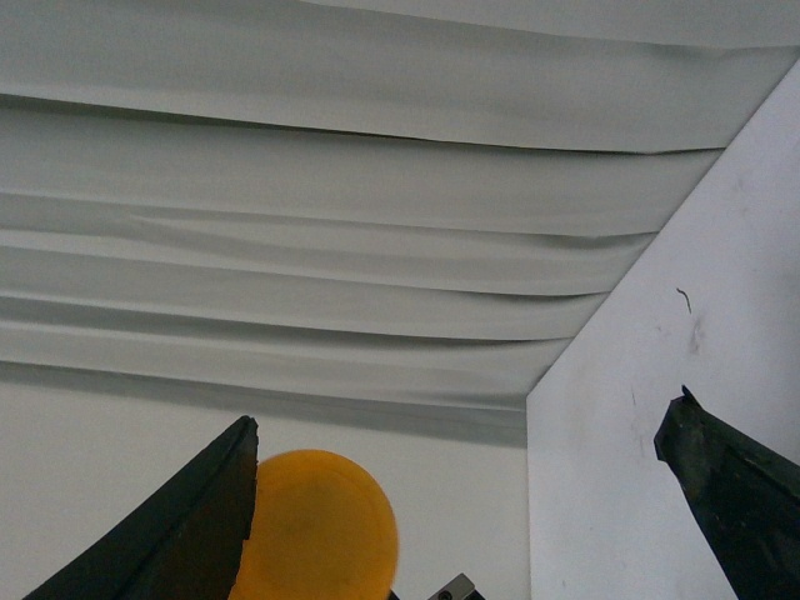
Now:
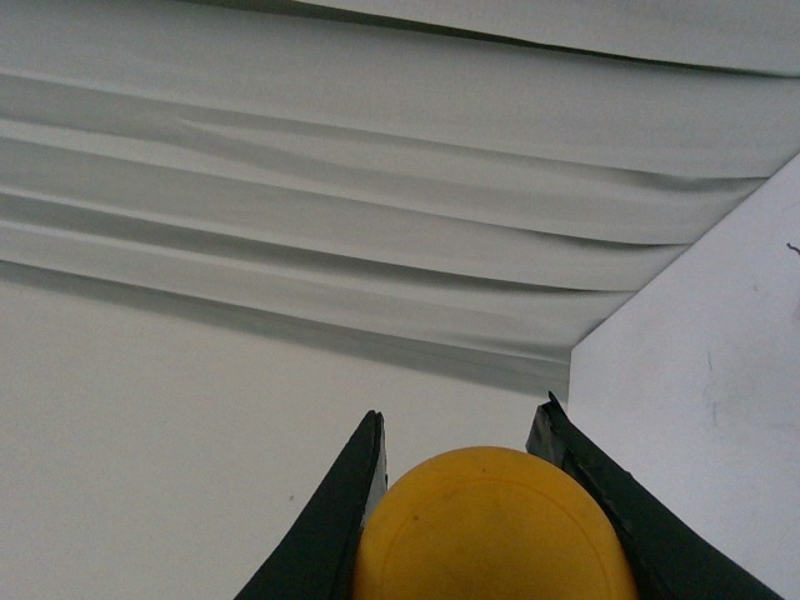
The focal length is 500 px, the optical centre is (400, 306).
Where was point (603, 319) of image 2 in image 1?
[549, 366]
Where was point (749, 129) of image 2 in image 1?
[626, 195]
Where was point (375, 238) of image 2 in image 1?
[325, 308]
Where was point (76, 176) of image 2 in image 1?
[39, 272]
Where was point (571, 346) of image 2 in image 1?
[525, 394]
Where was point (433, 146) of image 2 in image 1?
[363, 226]
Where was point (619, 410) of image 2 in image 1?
[570, 451]
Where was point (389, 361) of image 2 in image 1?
[354, 424]
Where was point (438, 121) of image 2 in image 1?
[363, 206]
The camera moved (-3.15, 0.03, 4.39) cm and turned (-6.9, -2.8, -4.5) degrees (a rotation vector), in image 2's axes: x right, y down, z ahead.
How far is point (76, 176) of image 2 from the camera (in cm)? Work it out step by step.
Match in image 1: (39, 272)
Lens distortion: small
With the camera's turn undone = (39, 272) rotated by (6.9, 2.8, 4.5) degrees = (75, 186)
Disparity in y = 186 − 176 = 10 px
Pixels from centre = 186 − 306 = -120 px
Depth = (focal length × move down − pixels from centre × move ahead) / disparity = (500 × 0.03 − (-120) × 4.39) / 10 = (15 − (-526.8)) / 10 = 541.8 / 10 = 54.2 cm
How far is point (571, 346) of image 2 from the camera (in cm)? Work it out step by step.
Match in image 1: (525, 394)
Lens distortion: small
With the camera's turn undone = (525, 394) rotated by (6.9, 2.8, 4.5) degrees = (544, 344)
Disparity in x = 544 − 571 = -27 px
Pixels from centre = 544 − 400 = 144 px
Depth = (focal length × move right − pixels from centre × move ahead) / disparity = (500 × (-3.15) − 144 × 4.39) / (-27) = (-1575 − 632.16) / (-27) = -2207.16 / (-27) = 81.7 cm
